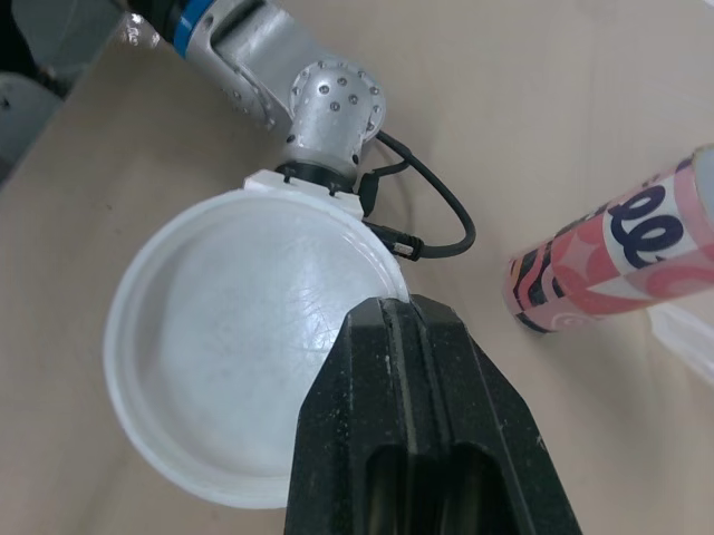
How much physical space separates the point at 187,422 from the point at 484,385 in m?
0.070

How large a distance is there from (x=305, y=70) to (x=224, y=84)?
48 mm

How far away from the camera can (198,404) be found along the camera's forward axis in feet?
0.336

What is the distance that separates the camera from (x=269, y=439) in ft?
0.337

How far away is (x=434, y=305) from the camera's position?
8.4 centimetres

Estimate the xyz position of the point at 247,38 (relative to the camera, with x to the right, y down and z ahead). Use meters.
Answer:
(-0.061, -0.127, 0.241)

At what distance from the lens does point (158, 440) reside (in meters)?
0.094

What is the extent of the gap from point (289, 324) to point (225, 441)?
1.20 inches

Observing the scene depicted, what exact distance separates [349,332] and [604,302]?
0.728ft

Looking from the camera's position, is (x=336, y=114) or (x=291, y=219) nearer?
(x=291, y=219)

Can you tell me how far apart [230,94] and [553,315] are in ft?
0.797

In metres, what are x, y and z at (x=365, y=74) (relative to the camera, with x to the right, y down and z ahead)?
(0.004, -0.111, 0.250)

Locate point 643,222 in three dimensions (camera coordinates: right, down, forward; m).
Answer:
(0.136, -0.022, 0.208)

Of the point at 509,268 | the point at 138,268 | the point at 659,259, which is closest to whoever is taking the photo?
the point at 138,268

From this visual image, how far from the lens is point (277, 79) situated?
244 mm

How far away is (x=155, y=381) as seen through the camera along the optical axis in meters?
0.100

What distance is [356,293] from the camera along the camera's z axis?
0.350 ft

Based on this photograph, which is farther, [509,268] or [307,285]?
[509,268]

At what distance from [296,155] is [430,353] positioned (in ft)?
0.594

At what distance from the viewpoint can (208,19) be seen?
0.233 m

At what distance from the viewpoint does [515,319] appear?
0.312 metres

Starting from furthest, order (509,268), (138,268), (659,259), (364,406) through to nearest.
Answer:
(509,268)
(659,259)
(138,268)
(364,406)

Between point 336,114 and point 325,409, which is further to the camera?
point 336,114
